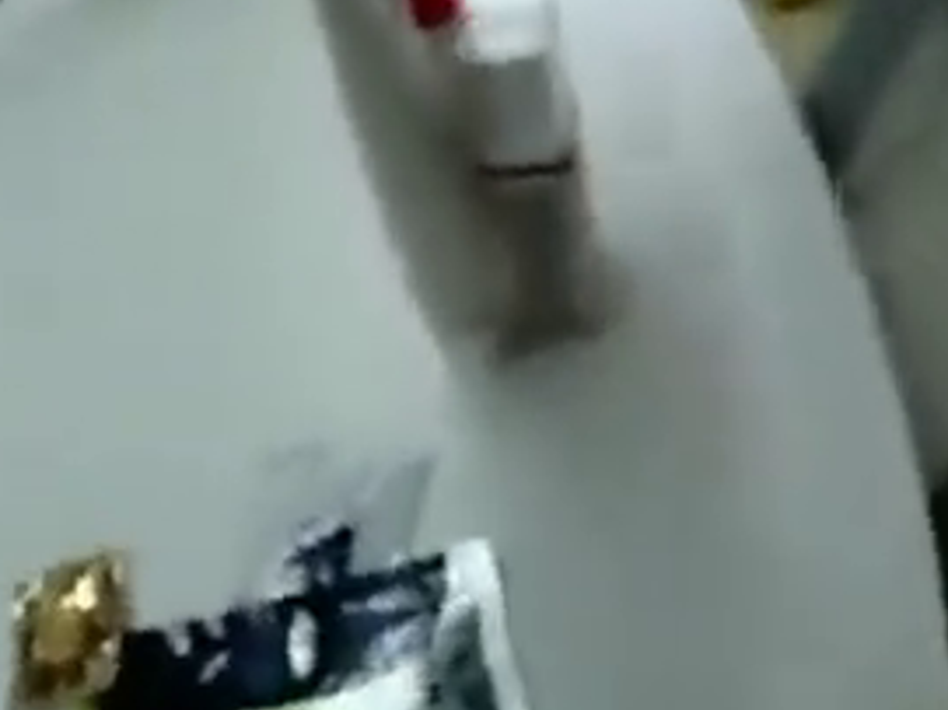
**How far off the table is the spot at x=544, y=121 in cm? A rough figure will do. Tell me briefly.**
It's 9cm up.

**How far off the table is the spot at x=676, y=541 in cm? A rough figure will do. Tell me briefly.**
It's 0cm up.

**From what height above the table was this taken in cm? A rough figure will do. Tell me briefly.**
The camera is at 22cm.

